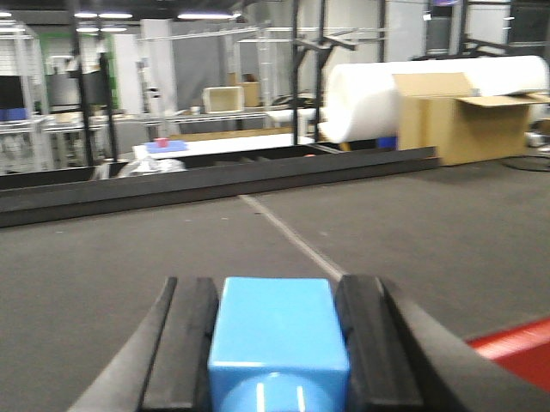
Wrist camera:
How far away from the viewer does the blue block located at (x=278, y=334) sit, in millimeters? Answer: Roughly 92 millimeters from the viewpoint.
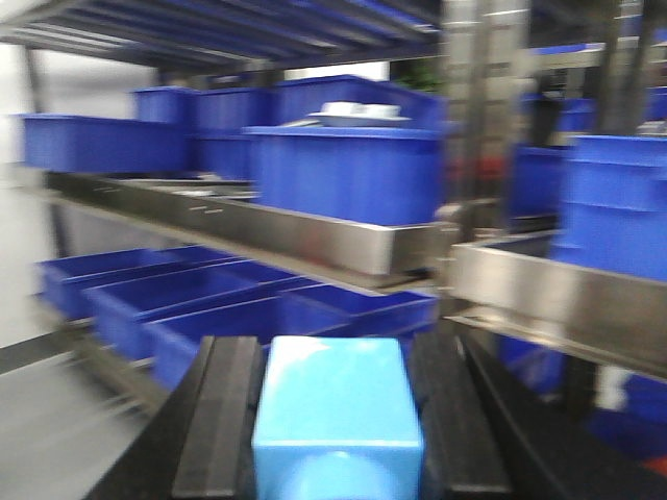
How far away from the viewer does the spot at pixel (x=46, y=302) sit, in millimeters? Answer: Roughly 2138 millimeters from the viewpoint.
